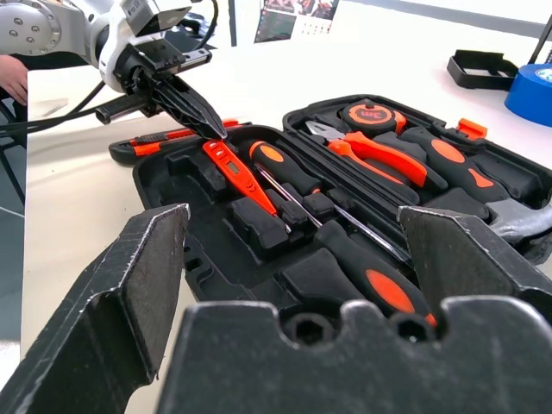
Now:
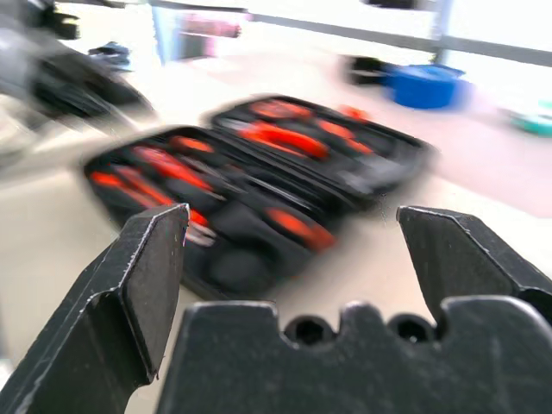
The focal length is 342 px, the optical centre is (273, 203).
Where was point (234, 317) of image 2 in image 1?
on the gripper
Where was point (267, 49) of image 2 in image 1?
[361, 34]
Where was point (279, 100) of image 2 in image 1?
[372, 101]
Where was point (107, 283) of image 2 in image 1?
on the gripper
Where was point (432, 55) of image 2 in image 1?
out of view
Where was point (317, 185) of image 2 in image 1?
hidden
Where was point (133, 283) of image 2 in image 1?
on the gripper
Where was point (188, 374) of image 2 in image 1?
on the gripper
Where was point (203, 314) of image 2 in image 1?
on the gripper
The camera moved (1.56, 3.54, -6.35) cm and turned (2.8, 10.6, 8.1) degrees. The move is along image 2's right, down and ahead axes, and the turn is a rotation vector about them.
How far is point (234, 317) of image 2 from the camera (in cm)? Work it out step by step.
In image 1: it moves with the camera, so can't triangulate
Depth by eye ≈ 5.2 cm
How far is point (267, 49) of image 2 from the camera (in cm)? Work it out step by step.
In image 1: (361, 34)
Lens distortion: small
Without the rotation = (361, 34) rotated by (-2.8, -10.6, -8.1) degrees = (273, 52)
Parallax in x = 273 - 267 = 6 px, too small to triangulate
Depth by eye ≈ 89.1 cm
